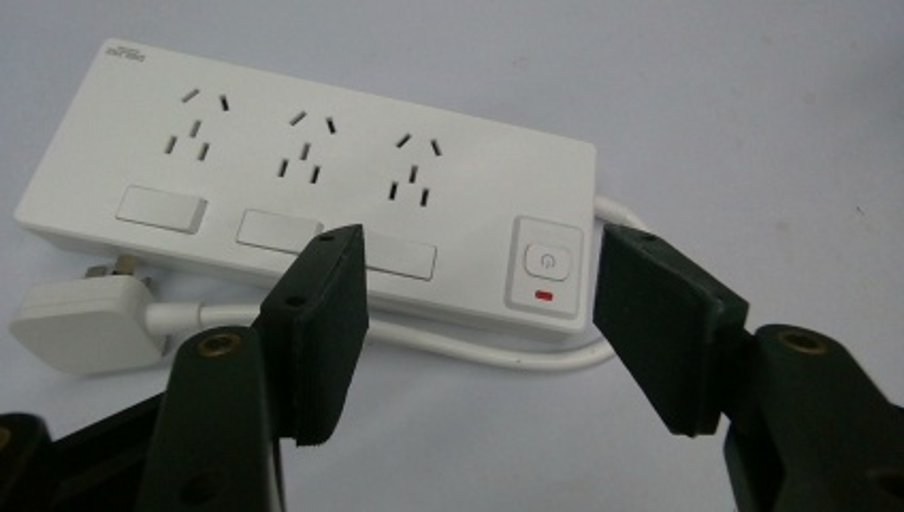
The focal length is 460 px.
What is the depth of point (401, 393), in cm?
18.4
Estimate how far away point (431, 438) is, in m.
0.180
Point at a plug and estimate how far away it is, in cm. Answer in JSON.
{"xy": [79, 327], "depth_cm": 14.9}
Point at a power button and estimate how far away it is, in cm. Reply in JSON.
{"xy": [546, 261], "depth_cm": 17.9}
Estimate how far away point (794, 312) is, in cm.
21.3
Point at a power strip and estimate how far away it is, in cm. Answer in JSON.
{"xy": [214, 158], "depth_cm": 17.9}
